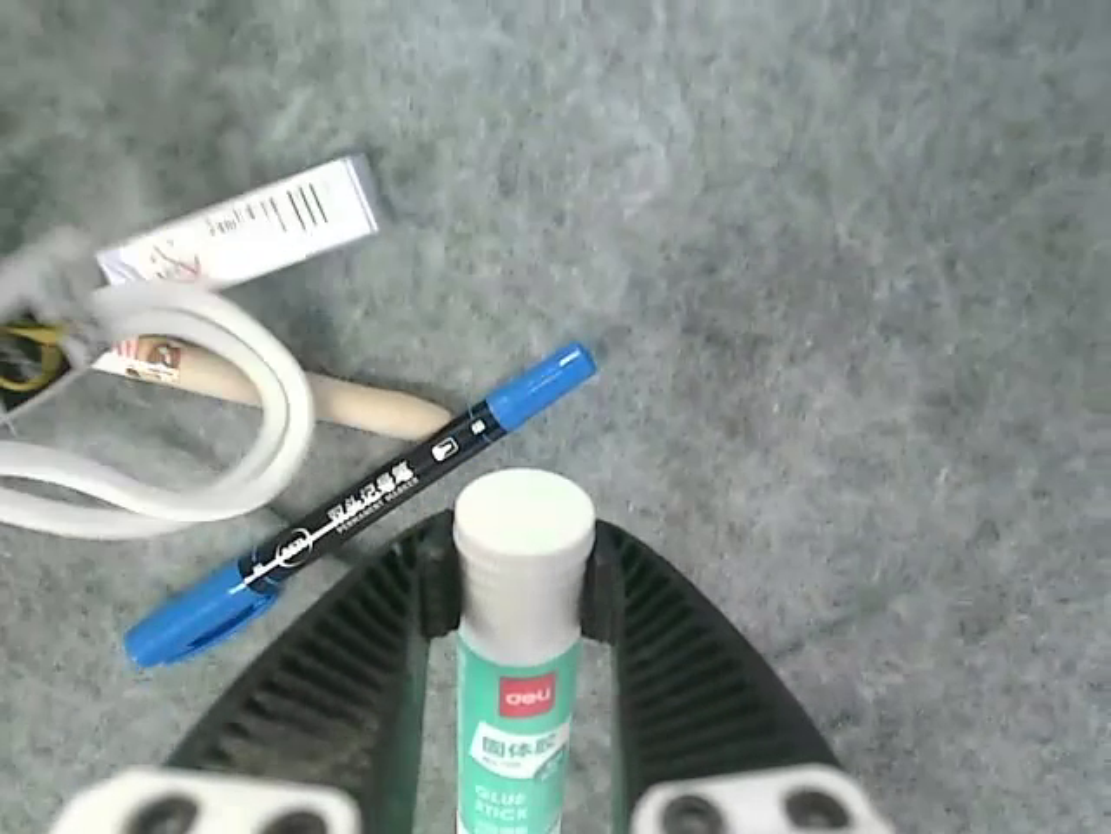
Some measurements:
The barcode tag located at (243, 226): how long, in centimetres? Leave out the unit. 6.0
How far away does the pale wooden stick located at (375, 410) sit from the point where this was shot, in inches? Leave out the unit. 7.6
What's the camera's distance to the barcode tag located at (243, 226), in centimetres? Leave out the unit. 17.5
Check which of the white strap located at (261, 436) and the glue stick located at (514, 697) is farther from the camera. white strap
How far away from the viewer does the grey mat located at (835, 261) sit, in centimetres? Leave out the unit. 18.8
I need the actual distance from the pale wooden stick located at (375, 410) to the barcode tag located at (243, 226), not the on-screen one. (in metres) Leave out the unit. 0.051
